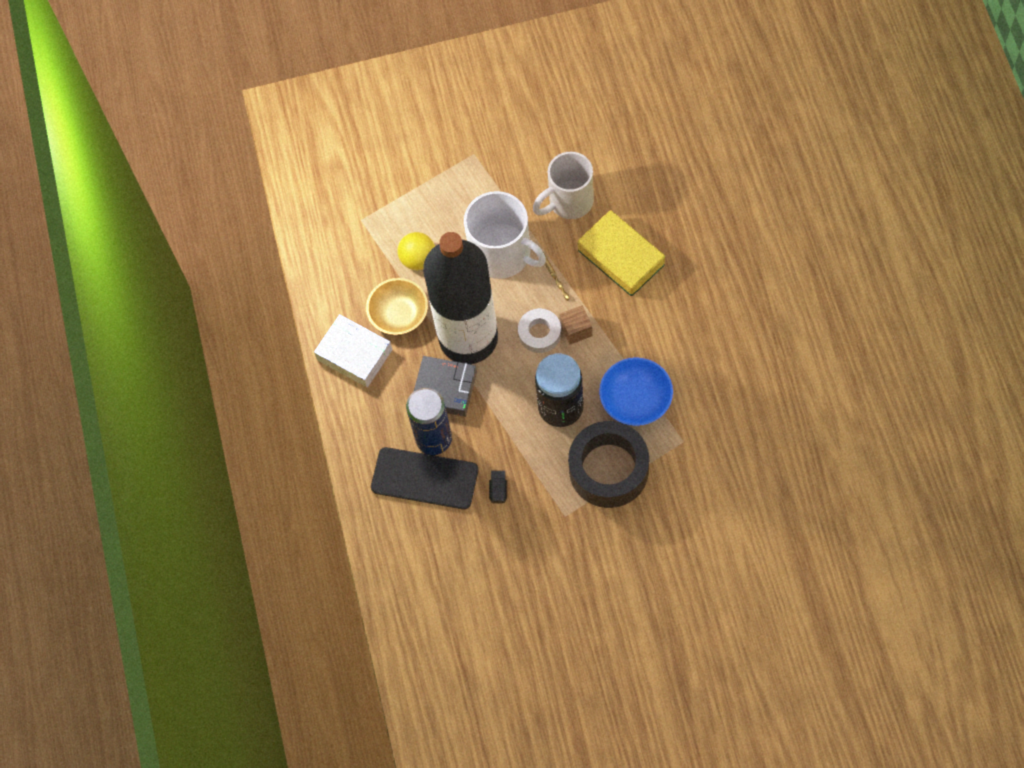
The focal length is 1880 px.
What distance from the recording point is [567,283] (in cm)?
278.5

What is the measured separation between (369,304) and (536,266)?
0.251m

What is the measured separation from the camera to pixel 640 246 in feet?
9.076

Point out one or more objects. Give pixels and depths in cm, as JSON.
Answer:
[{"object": "bowl", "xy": [636, 391], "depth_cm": 270.9}, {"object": "plug", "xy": [498, 487], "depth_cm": 265.2}]

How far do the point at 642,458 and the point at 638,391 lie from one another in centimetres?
12.7

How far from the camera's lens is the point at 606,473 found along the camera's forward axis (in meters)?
2.669

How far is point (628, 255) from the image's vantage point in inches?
108.74

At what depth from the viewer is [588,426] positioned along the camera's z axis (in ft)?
8.680

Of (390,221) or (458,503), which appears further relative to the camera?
(390,221)

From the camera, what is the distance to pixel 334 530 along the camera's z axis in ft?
10.876

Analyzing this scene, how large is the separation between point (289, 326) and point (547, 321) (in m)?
0.862

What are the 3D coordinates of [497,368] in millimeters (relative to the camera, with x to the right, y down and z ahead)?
(-21, -23, 2739)

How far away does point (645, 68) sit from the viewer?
9.571 ft

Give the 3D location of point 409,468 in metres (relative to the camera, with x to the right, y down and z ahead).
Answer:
(-0.146, 0.120, 2.679)

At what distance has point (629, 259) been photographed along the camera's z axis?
2759 millimetres

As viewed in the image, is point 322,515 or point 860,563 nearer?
point 860,563

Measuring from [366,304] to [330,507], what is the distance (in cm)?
64.7

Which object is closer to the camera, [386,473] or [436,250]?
[436,250]
